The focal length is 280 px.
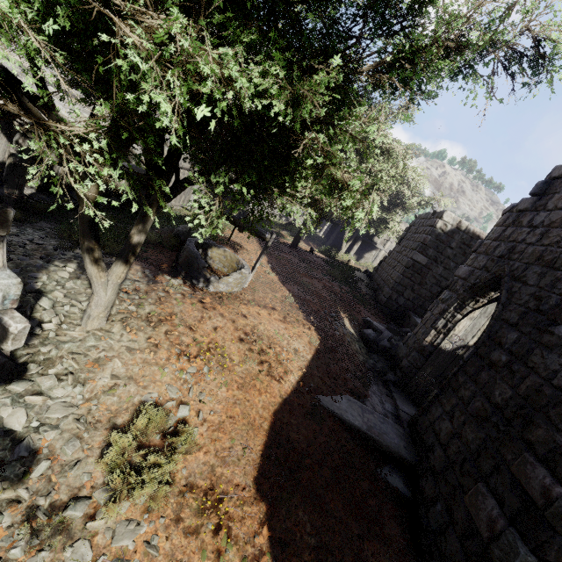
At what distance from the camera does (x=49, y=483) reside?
295cm

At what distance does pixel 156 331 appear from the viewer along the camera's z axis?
16.5 ft

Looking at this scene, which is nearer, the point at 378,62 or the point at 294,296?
the point at 378,62

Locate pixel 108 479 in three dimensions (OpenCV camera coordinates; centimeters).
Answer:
(-196, 226, 319)

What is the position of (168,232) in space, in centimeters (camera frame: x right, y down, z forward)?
(-404, -175, 1006)

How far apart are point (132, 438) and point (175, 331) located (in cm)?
182

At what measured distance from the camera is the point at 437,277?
12875 mm

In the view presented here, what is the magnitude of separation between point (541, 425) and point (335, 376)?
364 centimetres

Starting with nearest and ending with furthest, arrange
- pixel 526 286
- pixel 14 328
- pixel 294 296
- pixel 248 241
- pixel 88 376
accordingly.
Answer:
pixel 14 328 < pixel 88 376 < pixel 526 286 < pixel 294 296 < pixel 248 241

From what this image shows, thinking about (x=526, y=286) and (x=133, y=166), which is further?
(x=133, y=166)

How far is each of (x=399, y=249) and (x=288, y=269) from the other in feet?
24.8

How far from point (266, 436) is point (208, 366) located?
1.53 metres

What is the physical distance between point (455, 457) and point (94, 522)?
530 cm

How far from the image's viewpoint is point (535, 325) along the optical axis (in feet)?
15.8

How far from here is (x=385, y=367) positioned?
28.3 ft

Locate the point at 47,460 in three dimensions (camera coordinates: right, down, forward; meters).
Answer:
(-2.52, 1.94, 3.04)

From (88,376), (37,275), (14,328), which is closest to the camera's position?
(14,328)

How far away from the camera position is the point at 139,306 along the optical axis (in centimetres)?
505

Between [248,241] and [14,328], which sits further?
[248,241]

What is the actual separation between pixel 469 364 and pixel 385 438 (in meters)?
2.27

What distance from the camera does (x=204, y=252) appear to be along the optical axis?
8.48 meters

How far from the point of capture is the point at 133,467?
3.40 meters

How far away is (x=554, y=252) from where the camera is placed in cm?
531
